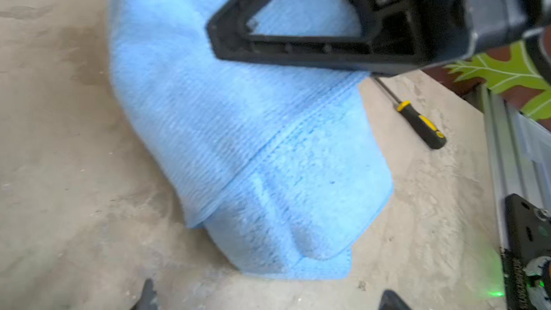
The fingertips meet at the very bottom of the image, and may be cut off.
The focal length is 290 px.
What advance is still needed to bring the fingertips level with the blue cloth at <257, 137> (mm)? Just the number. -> 40
